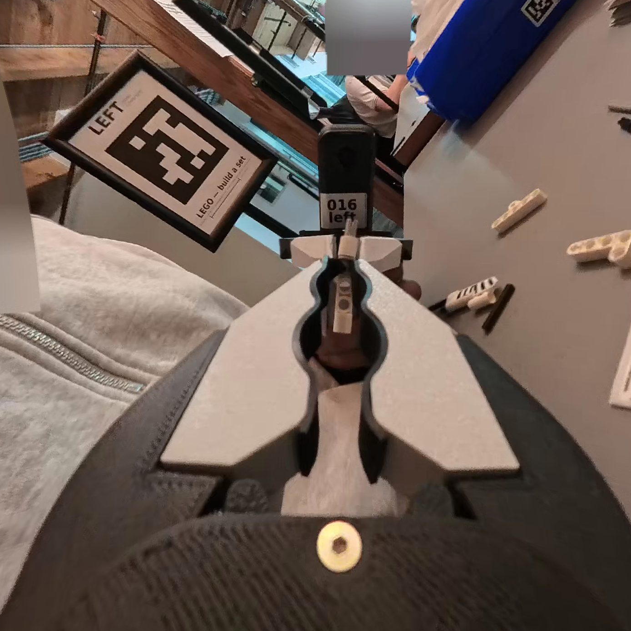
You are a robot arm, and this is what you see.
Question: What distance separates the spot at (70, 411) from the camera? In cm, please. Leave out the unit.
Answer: 20.9

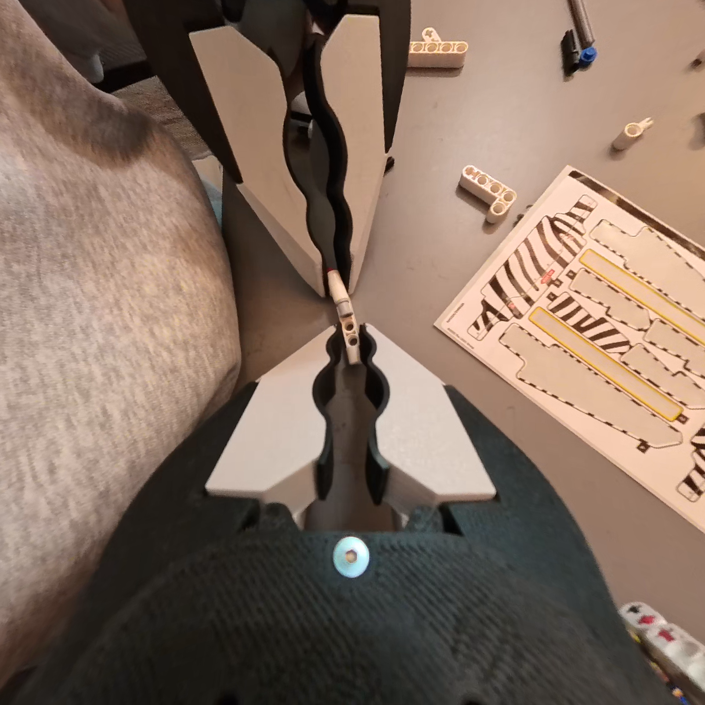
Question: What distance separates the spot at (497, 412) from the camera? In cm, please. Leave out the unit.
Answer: 14.4

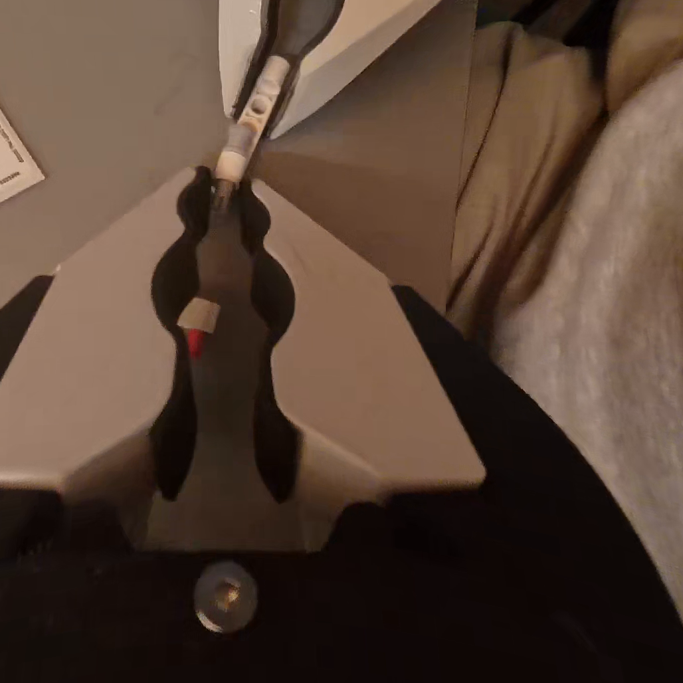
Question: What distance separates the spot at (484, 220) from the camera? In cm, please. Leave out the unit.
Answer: 24.3

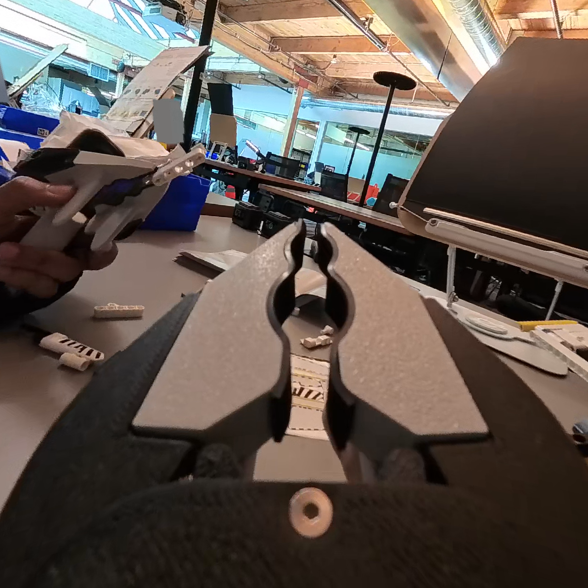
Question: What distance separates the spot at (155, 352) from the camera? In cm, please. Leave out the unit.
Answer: 8.2

